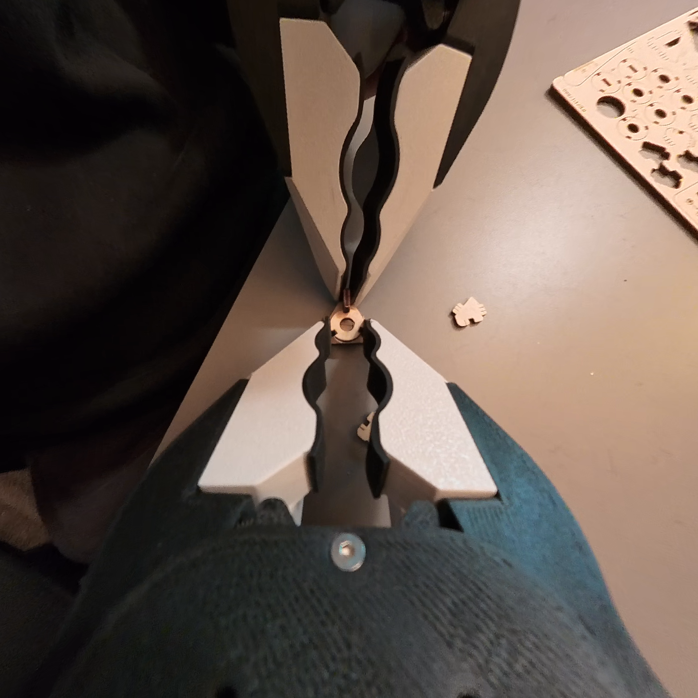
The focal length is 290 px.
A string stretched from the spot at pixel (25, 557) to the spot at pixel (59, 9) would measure 302 millimeters.
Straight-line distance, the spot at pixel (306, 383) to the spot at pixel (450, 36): 121 millimeters.
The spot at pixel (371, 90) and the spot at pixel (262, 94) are 69 millimeters apart.
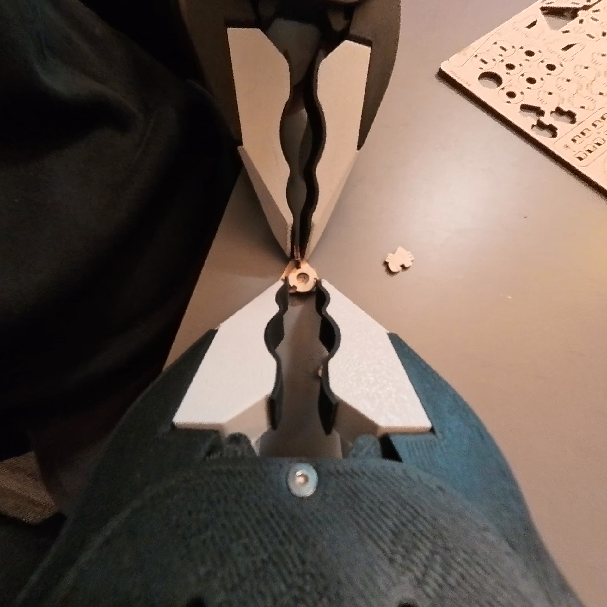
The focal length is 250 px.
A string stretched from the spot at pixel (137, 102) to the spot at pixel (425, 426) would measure 231 millimeters.
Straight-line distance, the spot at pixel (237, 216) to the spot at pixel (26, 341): 135 millimeters.
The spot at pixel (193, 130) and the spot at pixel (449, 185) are 181 millimeters apart.
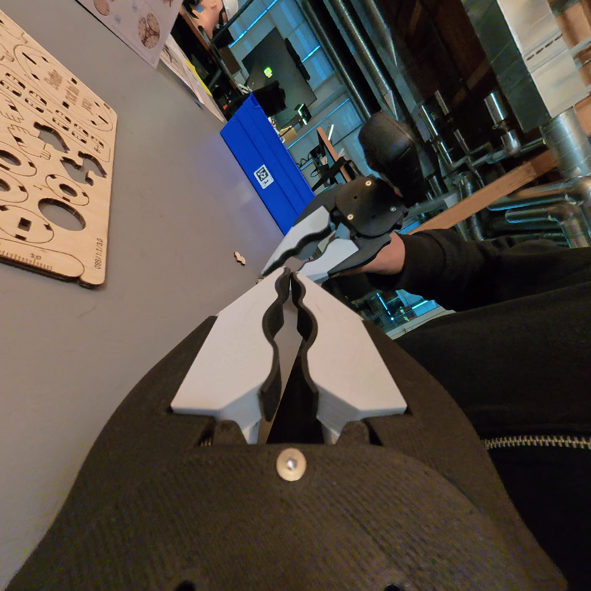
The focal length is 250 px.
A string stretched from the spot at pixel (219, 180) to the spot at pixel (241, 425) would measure 369 millimeters.
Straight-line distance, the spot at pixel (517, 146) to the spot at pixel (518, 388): 3312 millimeters.
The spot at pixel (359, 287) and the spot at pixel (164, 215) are 2423 millimeters apart.
